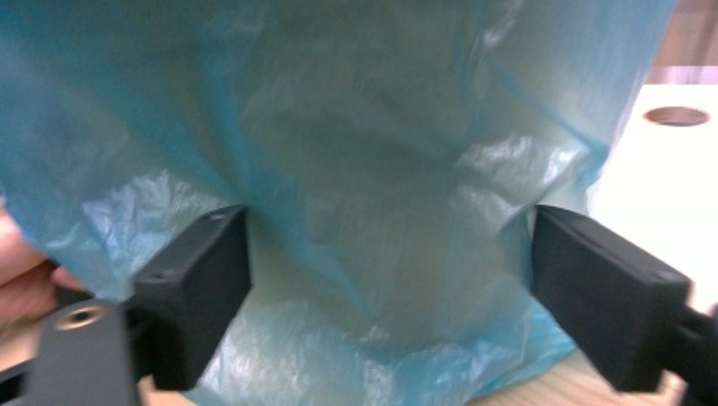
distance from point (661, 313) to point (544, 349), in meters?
Around 0.124 meters

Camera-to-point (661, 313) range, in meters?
Around 0.064 meters

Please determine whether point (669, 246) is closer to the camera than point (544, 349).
No

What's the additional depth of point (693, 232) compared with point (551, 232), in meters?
Around 0.129 meters

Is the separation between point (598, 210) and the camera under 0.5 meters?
Yes

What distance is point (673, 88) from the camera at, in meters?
Around 0.396 meters

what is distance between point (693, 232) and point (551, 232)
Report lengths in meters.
Around 0.203 meters

